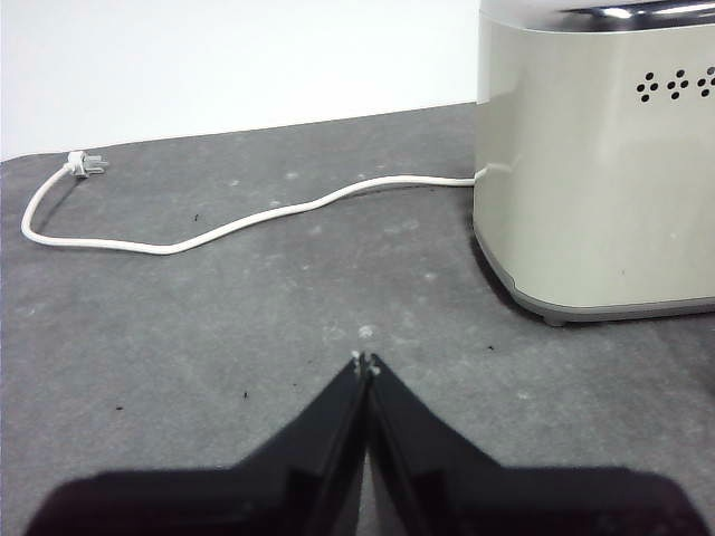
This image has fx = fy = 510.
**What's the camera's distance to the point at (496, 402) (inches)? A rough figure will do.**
Depth: 11in.

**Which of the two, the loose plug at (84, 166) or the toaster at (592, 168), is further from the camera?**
I'd go with the loose plug.

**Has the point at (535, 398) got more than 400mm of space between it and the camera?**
No

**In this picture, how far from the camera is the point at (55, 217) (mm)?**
Maybe 534mm.

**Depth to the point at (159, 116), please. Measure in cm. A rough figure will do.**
It's roughly 71cm from the lens.

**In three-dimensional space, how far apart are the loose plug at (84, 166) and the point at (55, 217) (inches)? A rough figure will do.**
It's about 4in.

